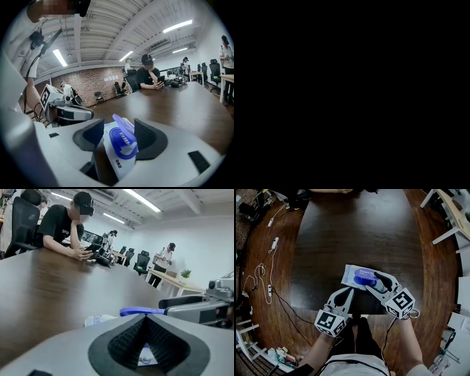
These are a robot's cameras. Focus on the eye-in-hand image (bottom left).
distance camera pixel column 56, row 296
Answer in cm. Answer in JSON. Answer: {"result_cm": 26.9}
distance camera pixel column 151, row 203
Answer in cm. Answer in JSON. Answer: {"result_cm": 198.4}
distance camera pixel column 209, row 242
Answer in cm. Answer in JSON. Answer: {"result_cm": 154.0}
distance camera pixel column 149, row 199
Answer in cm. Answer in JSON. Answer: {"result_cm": 252.4}
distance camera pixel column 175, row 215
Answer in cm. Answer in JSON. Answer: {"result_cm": 243.6}
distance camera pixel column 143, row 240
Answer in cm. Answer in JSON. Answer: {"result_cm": 405.6}
